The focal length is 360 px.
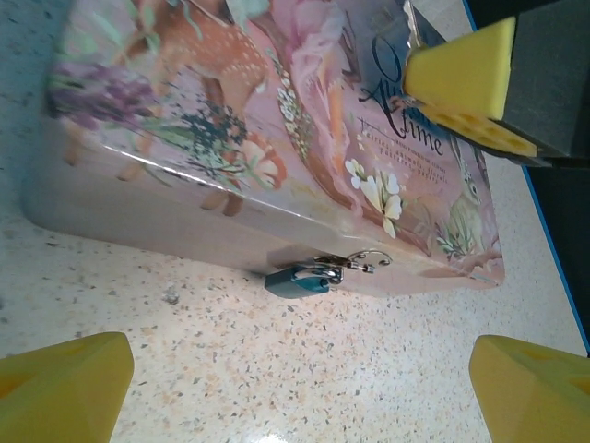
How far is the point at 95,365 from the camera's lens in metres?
0.08

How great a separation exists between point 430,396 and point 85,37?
0.31 metres

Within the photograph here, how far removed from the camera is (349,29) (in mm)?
172

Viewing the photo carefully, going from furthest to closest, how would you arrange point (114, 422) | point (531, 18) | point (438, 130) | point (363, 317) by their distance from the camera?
point (363, 317) > point (438, 130) > point (531, 18) > point (114, 422)

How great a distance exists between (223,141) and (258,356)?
0.421 feet

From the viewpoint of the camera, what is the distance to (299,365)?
8.10 inches

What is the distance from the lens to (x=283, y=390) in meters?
0.20

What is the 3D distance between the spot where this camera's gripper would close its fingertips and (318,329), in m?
0.13

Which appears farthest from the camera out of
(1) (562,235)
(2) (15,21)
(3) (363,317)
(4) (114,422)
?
(1) (562,235)

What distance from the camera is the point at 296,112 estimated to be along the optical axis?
0.13 metres

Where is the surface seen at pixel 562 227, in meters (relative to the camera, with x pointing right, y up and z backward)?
(0.483, -0.012, -0.640)

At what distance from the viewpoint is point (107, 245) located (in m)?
0.16

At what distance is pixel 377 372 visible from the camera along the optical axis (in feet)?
0.81

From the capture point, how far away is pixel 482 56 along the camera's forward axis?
0.13 meters

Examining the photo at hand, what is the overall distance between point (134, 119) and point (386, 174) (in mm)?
110

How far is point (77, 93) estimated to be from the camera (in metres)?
0.08

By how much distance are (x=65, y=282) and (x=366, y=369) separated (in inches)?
7.34

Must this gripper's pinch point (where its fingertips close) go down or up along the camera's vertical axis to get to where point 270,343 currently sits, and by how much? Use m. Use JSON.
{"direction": "down", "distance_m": 0.033}

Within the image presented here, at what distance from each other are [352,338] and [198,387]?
0.366 feet

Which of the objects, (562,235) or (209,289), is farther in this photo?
(562,235)

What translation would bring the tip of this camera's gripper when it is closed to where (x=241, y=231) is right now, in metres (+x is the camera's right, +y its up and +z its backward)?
(-0.020, 0.031, -0.034)

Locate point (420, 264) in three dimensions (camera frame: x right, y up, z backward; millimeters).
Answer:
(58, -20, -164)

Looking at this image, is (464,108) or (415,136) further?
(415,136)

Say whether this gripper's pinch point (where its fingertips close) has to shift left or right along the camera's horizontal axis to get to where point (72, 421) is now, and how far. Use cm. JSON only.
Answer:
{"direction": "left", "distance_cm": 4.6}

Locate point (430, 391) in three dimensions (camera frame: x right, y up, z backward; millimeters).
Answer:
(106, -134, -279)

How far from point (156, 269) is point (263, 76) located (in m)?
0.10

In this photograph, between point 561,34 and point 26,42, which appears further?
point 26,42
